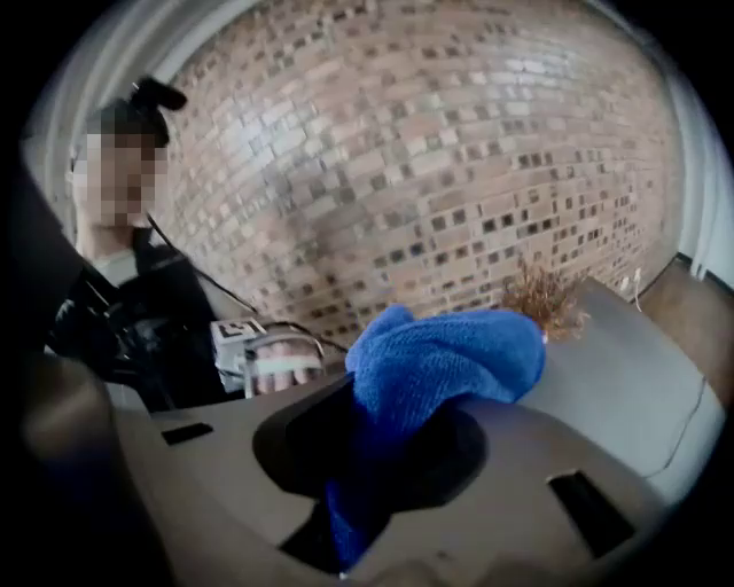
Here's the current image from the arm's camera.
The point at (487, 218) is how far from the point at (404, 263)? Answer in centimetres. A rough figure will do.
33 cm.
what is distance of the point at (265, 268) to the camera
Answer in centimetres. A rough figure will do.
64 cm.
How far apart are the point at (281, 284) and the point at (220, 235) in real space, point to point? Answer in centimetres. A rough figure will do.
34 cm.
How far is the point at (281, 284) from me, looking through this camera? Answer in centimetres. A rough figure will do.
67 cm.
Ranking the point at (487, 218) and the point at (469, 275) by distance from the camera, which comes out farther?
The point at (469, 275).
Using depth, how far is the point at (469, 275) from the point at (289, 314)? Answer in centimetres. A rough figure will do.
77 cm.
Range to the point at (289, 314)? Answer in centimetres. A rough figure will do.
75 cm.
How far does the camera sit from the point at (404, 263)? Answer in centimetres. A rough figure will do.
59 cm.
